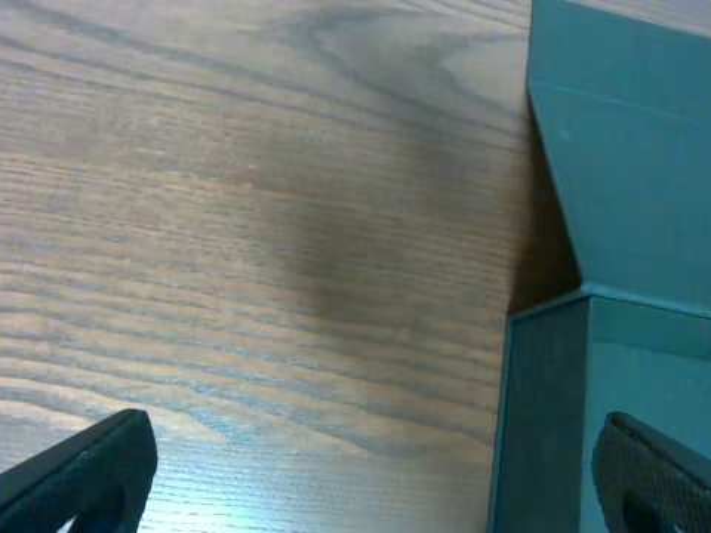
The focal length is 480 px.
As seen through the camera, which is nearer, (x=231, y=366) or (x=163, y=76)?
(x=231, y=366)

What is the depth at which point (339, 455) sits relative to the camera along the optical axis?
252mm

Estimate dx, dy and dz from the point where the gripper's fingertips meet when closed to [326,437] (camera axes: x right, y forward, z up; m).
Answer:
(-0.017, 0.158, -0.056)

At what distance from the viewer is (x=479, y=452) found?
0.260 meters

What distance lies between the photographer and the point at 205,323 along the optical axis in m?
0.261

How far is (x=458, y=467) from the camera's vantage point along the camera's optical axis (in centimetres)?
25.7

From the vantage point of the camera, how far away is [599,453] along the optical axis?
9.3 cm

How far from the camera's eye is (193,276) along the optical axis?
0.266 metres

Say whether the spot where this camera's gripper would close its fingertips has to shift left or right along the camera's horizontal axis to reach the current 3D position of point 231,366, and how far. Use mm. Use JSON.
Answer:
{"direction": "left", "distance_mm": 67}

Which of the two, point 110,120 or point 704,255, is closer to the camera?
point 704,255

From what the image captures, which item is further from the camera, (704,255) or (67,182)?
(67,182)

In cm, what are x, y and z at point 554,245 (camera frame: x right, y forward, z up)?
(12.5, 29.6, 1.3)

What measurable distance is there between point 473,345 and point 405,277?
0.055 m

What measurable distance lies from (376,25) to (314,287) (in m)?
0.183

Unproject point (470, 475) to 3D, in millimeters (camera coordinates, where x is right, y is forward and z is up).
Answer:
(62, 257, -113)

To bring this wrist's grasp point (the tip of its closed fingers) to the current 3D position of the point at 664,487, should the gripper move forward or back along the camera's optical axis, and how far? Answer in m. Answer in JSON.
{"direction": "back", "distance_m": 0.023}

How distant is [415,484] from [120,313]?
0.592 feet

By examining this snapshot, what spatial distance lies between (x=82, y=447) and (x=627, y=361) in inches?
11.53

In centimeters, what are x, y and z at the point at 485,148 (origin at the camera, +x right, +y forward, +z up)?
(8.4, 30.7, 7.6)

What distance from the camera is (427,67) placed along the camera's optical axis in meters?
0.317

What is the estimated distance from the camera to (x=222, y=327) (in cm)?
26.1

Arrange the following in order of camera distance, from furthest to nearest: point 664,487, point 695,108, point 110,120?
point 695,108, point 110,120, point 664,487

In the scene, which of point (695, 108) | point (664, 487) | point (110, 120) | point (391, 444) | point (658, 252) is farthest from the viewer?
point (695, 108)

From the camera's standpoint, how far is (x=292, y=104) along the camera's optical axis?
29.9cm

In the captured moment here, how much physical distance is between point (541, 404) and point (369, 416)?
0.088 m

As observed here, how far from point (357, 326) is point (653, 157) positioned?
0.682ft

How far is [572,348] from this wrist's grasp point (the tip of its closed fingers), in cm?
15.1
